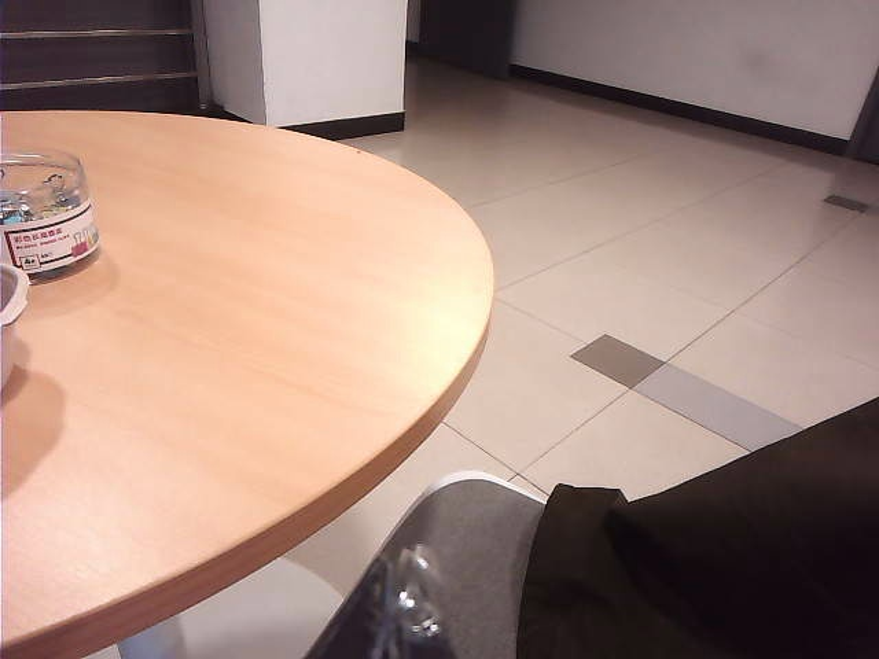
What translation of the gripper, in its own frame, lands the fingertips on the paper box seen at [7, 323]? It's 8.2 in to the left, 2.9 in down and 7.6 in forward.
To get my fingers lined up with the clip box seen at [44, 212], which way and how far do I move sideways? Best guess: 10.6 in to the left.
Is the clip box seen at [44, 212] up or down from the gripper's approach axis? In gripper coordinates, the vertical direction toward the clip box seen at [44, 212] is down.
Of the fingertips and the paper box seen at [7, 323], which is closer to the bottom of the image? The fingertips are closer to the bottom edge than the paper box seen at [7, 323].
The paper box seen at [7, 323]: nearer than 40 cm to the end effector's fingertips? yes
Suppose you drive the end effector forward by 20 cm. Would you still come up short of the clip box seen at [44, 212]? yes
